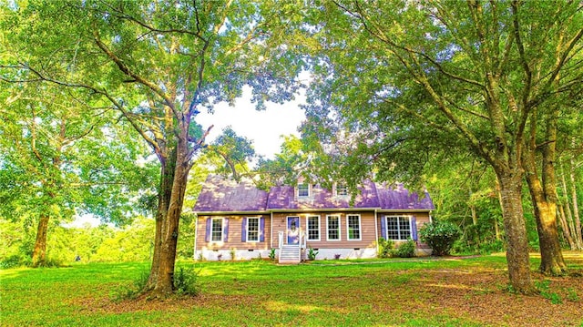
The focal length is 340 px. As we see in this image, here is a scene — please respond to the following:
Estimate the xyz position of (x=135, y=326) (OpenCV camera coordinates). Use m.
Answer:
(-2.51, 2.62, 5.42)

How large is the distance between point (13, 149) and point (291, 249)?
45.3ft

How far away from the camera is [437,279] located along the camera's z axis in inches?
380

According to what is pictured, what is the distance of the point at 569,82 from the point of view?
679 centimetres

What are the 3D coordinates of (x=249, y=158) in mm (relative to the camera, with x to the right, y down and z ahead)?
(-1190, -154, 9492)

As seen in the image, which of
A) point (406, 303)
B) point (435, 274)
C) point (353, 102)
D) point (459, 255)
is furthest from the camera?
point (459, 255)

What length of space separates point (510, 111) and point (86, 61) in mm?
10565

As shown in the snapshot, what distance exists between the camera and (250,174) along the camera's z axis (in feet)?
31.8

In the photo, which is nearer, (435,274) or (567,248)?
(435,274)

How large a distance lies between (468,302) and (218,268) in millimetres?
10479

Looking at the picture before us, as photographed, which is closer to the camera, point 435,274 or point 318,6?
point 318,6

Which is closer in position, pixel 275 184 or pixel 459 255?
pixel 275 184

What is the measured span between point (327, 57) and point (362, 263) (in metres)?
9.92

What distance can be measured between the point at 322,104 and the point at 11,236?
25.9m

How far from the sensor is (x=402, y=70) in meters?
8.07

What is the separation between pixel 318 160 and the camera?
366 inches

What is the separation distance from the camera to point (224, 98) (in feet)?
32.3

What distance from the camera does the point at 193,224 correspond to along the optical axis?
3073cm

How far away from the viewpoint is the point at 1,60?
12.9 metres

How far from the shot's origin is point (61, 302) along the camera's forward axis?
729 centimetres

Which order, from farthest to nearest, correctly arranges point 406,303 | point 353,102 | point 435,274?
1. point 435,274
2. point 353,102
3. point 406,303

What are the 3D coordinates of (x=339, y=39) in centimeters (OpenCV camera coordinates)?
(114, -295, 804)

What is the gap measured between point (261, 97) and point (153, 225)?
83.2 feet
